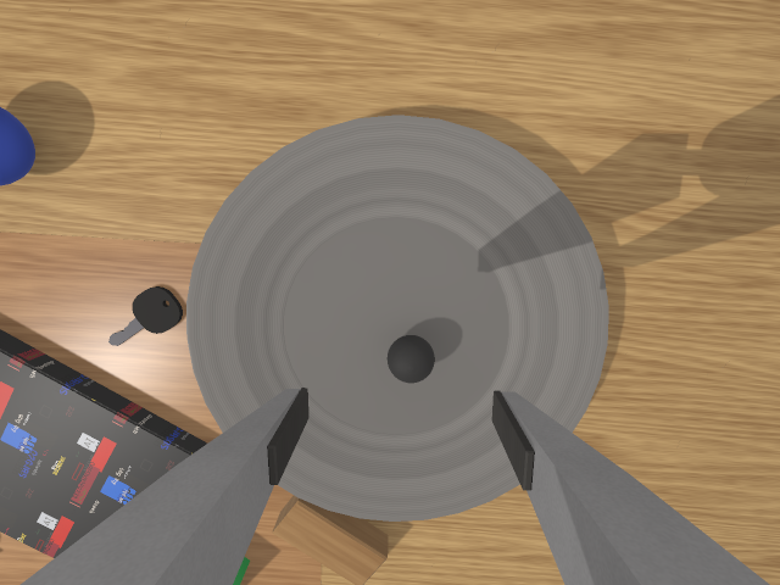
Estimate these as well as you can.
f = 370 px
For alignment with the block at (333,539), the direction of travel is left.
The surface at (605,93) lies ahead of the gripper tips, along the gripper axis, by 9.4 centimetres.
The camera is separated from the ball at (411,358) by 19.5 centimetres.
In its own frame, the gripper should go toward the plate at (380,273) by 1.1 centimetres to the left and 3.4 centimetres up.
